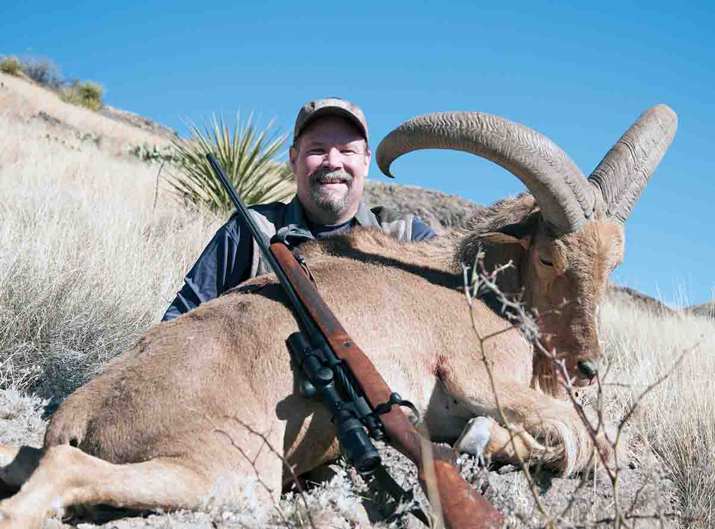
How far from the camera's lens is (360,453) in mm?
3078

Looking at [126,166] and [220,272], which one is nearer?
[220,272]

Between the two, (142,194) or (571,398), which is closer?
(571,398)

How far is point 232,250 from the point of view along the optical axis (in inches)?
221

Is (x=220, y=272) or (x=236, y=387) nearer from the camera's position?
(x=236, y=387)

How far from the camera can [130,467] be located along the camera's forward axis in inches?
120

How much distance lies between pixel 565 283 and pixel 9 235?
6.11m

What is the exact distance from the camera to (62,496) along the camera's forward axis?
9.47 feet

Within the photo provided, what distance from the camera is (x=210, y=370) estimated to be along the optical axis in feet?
11.4

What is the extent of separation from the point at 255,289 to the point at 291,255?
34 centimetres

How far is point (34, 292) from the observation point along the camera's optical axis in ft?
19.5

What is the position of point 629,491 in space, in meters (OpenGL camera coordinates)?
(1.77, -1.48, -4.23)

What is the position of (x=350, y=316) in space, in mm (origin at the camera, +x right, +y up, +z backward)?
(-45, -316, -3938)

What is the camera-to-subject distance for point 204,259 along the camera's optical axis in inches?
220

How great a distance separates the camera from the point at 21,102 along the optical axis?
28.2 metres

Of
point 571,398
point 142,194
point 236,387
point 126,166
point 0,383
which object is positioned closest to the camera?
point 571,398

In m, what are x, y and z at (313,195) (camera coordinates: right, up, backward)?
(-0.39, 0.61, -5.75)

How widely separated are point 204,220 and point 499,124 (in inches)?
349

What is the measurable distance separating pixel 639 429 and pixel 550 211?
2048mm

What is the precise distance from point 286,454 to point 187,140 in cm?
1108

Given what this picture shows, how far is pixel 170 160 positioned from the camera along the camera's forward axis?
20422 millimetres

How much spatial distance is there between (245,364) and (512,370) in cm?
168

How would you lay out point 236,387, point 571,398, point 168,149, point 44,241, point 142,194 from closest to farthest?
point 571,398
point 236,387
point 44,241
point 142,194
point 168,149
